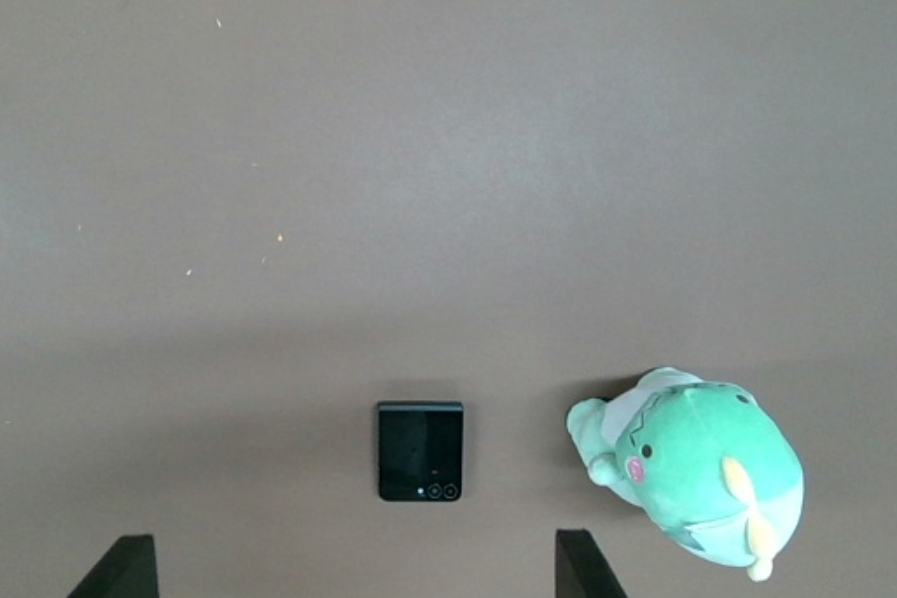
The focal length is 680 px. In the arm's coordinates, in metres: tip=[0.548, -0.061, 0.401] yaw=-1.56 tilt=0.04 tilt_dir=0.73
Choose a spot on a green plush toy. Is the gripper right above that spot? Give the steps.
Green plush toy: at (682, 445)
Where the gripper would land: (397, 328)
Offset right in the image ~ 0.173 m
Offset up in the image ~ -0.050 m
Image right, in the arm's axes = (cos(yaw), sin(yaw)) = (cos(-1.56), sin(-1.56)) = (0.011, -1.000)
Image up, in the arm's axes = (-sin(yaw), cos(yaw)) = (1.000, 0.011)
Move = offset right * image right + offset up * image up = 0.173 * (0.011, -1.000) + (-0.050) * (1.000, 0.011) = (-0.048, -0.174) m
New position = tip + move = (0.548, -0.061) + (-0.048, -0.174) = (0.500, -0.235) m
Length of the move = sqrt((-0.048)**2 + (-0.174)**2) = 0.180 m
Lined up (within 0.02 m)? 0.180 >= 0.02, so no
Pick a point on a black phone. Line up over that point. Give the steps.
Black phone: at (418, 434)
Where the gripper would land: (397, 328)
Offset right in the image ~ 0.017 m
Offset up in the image ~ -0.087 m
Image right, in the arm's axes = (cos(yaw), sin(yaw)) = (cos(-1.56), sin(-1.56)) = (0.011, -1.000)
Image up, in the arm's axes = (-sin(yaw), cos(yaw)) = (1.000, 0.011)
Move = offset right * image right + offset up * image up = 0.017 * (0.011, -1.000) + (-0.087) * (1.000, 0.011) = (-0.087, -0.018) m
New position = tip + move = (0.548, -0.061) + (-0.087, -0.018) = (0.461, -0.079) m
Length of the move = sqrt((-0.087)**2 + (-0.018)**2) = 0.089 m
Lined up already (within 0.02 m)? 0.089 >= 0.02, so no
